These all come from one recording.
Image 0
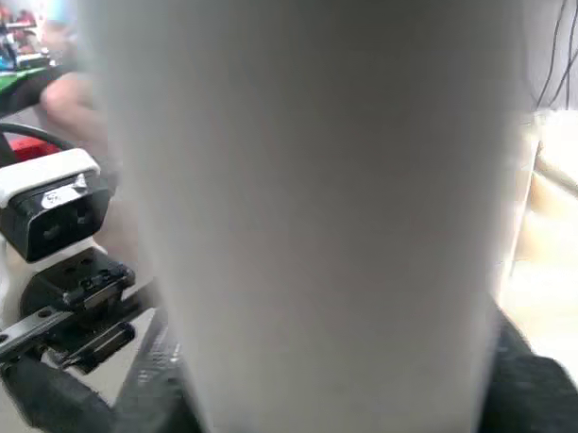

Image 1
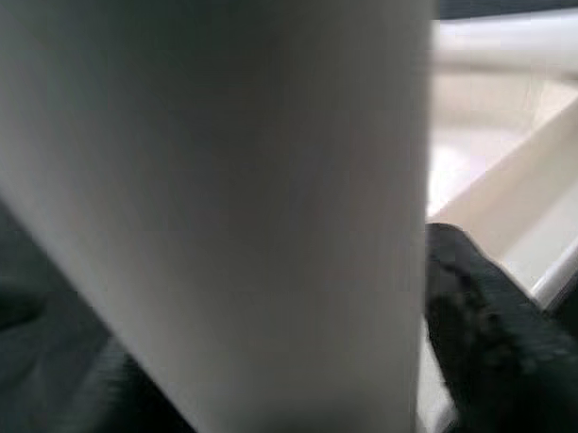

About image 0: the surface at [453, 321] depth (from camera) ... 2 inches
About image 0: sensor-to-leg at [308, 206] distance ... 2 inches
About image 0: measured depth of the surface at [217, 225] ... 2 inches
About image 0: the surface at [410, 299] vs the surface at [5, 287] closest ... the surface at [410, 299]
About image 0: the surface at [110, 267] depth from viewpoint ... 8 inches
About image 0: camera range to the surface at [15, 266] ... 7 inches
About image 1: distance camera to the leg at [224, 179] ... 2 inches
